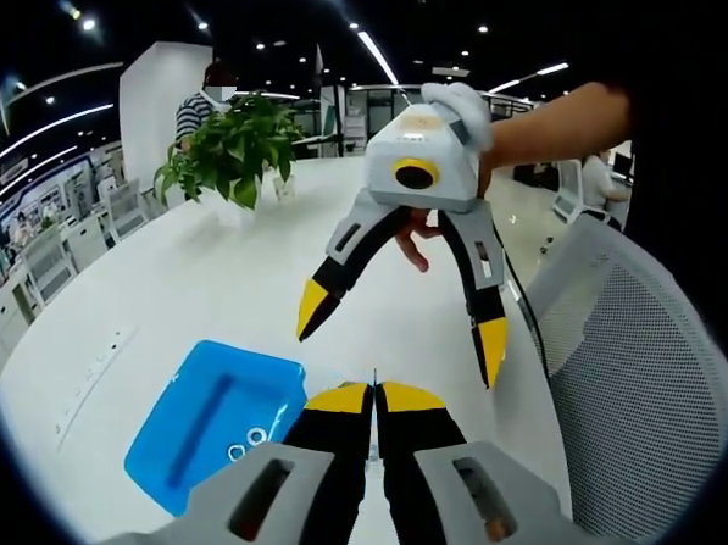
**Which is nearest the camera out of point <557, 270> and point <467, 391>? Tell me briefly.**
Closer: point <467, 391>

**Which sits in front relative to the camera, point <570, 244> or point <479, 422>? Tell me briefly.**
The nearer one is point <479, 422>.

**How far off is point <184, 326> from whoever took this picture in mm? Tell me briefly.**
About 305mm from the camera.

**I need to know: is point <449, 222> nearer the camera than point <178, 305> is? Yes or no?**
yes

